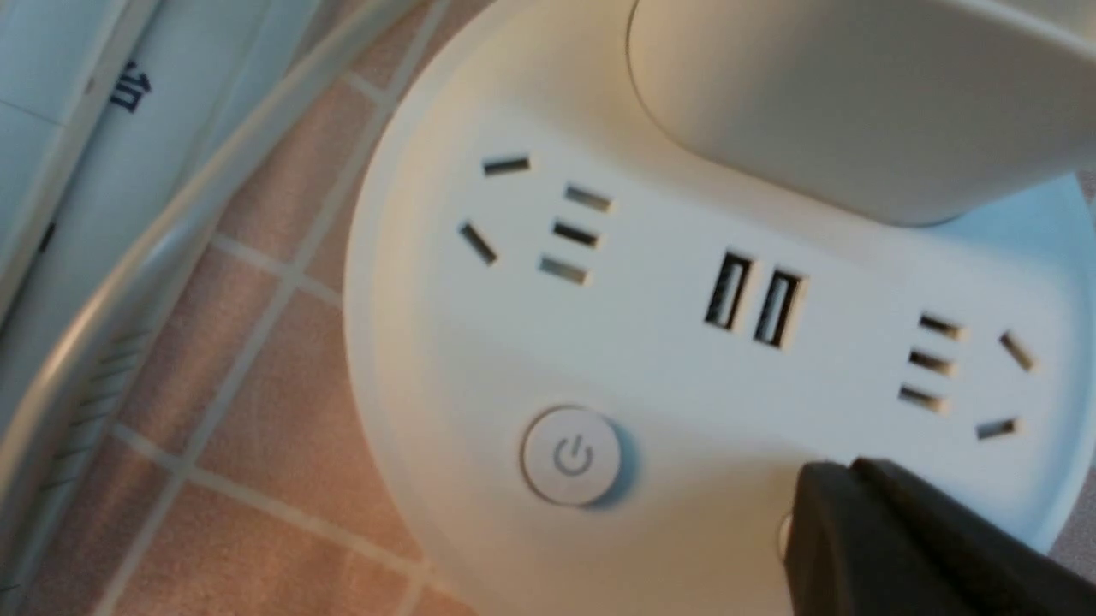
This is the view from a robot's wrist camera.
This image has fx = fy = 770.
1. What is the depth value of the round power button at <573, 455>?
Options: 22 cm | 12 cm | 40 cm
12 cm
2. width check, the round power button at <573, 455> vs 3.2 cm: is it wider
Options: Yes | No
No
